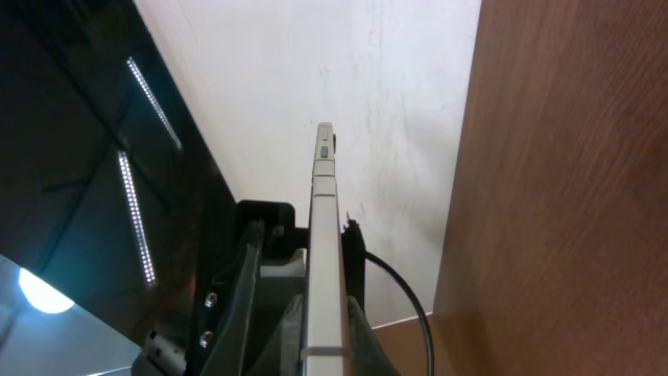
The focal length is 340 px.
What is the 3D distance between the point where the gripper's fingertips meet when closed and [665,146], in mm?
274

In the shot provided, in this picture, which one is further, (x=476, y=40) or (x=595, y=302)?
(x=476, y=40)

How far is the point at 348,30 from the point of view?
1.304ft

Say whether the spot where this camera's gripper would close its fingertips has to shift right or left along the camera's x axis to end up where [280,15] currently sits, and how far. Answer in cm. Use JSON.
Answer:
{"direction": "left", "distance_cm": 5.6}

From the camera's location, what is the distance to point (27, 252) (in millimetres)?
644

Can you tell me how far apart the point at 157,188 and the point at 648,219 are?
2.088 ft

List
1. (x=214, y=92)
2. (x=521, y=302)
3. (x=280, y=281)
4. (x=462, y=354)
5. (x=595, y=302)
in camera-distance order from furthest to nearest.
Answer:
(x=462, y=354) → (x=521, y=302) → (x=214, y=92) → (x=595, y=302) → (x=280, y=281)

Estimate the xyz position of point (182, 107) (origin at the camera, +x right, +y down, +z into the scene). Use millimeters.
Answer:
(-206, -110, 467)

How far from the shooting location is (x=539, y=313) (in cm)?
43.0

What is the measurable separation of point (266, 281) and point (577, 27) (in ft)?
1.040

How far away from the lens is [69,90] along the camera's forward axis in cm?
45.4

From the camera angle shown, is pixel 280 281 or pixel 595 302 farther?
pixel 595 302

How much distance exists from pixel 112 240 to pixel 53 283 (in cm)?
20.4

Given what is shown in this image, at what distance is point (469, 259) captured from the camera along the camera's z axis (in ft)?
2.050

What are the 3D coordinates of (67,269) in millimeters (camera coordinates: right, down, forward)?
(-549, 173, 698)

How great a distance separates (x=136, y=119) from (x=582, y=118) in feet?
1.786

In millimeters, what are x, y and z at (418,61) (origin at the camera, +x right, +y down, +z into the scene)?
(113, -163, 439)

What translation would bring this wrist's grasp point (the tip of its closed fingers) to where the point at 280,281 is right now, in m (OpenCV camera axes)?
(-0.031, 0.023, 0.112)

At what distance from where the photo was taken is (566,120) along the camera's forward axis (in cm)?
31.3

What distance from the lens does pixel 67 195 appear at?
22.38 inches

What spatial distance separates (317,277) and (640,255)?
311 millimetres

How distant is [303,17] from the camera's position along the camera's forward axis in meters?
0.380

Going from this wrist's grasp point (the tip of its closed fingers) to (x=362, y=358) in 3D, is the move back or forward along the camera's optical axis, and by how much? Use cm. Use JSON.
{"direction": "back", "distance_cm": 3.4}

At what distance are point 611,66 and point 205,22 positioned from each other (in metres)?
0.380

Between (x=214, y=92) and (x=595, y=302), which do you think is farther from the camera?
(x=214, y=92)

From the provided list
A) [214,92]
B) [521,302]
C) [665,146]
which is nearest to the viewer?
[665,146]

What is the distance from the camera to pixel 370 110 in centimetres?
47.8
